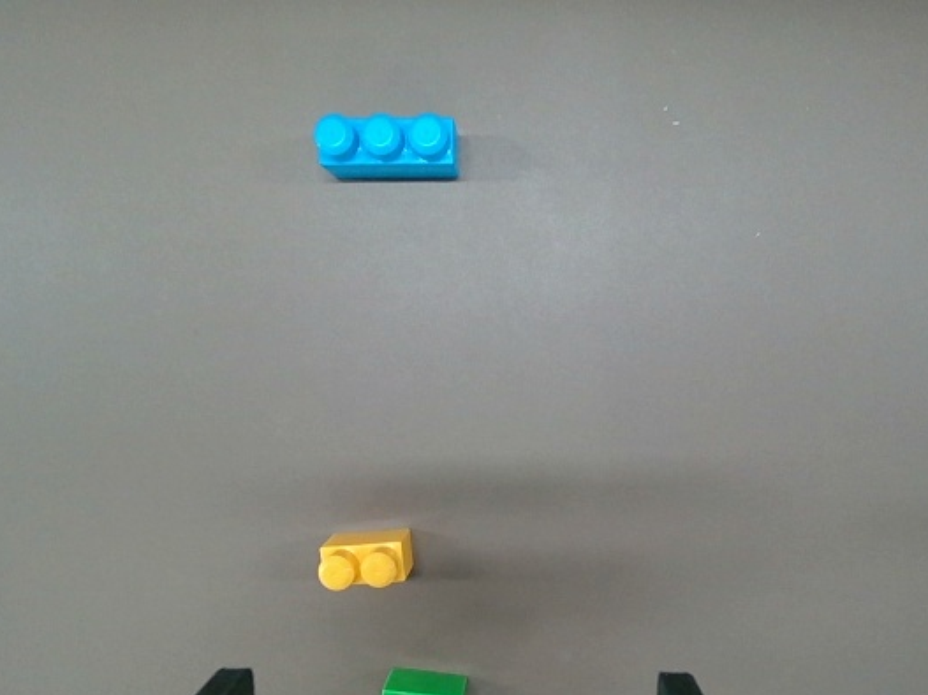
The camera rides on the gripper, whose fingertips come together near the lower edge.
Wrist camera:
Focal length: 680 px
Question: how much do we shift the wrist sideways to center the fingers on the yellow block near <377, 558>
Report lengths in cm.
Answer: 8.1 cm left, more or less.

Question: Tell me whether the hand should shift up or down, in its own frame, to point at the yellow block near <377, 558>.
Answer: Go down.

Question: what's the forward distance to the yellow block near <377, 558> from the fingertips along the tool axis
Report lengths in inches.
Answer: Estimated 12.9 in.

